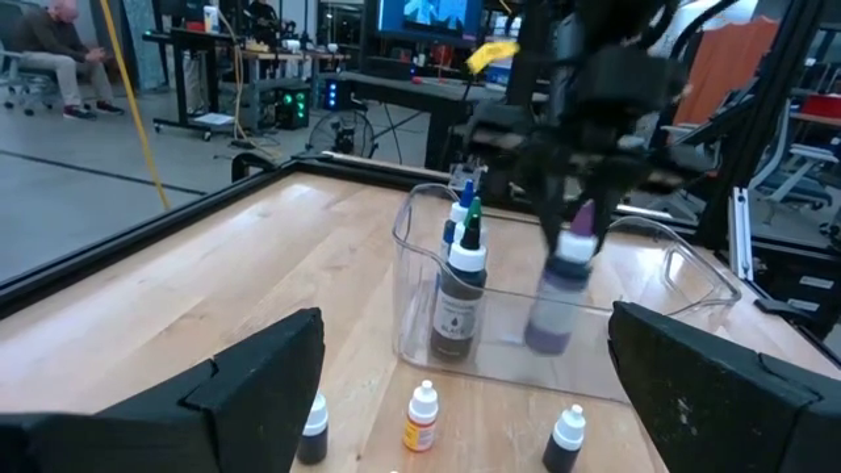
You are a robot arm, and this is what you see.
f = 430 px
Question: I need to line up with the purple-capped bottle at (563,284). How far sideways (centimetres)?
Answer: 9.0 cm to the right.

Question: Determine if the end effector, advanced 8 cm along its pointing direction, would still be short of the purple-capped bottle at (563,284).
Answer: Yes

